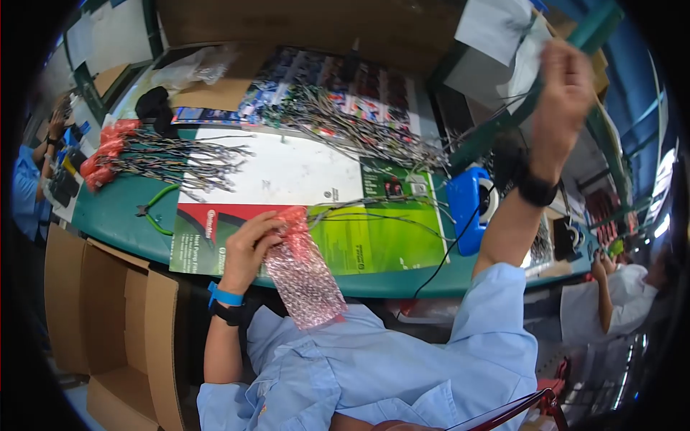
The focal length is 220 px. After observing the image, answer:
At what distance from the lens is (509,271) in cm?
25.3

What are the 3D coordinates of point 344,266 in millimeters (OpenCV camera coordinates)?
(-13, 101, 401)

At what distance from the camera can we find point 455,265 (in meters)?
0.465

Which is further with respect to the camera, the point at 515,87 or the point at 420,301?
the point at 420,301

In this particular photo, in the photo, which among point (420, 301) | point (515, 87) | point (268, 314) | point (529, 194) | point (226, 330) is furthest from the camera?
point (420, 301)

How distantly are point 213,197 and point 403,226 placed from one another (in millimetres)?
395

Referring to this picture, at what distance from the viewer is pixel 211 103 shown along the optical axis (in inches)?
15.79

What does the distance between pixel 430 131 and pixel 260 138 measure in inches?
17.49

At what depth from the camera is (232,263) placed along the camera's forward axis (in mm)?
293

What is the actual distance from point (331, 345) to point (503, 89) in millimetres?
463

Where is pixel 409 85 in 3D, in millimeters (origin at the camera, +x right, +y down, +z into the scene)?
(193, -421, 628)

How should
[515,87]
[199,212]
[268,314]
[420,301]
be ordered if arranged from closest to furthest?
[515,87]
[199,212]
[268,314]
[420,301]

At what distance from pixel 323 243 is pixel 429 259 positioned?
0.233 metres

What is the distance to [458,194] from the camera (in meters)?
0.502

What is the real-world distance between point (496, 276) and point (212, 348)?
45.3 centimetres

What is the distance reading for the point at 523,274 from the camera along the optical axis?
0.243m

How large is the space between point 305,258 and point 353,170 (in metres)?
0.220

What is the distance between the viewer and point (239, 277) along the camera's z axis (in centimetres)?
29.5

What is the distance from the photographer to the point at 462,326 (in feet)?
0.804

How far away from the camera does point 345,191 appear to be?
0.457m

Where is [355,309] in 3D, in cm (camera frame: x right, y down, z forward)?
(0.8, 23.3, 49.3)

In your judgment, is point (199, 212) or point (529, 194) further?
point (199, 212)

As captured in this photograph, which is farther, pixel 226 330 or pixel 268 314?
pixel 268 314
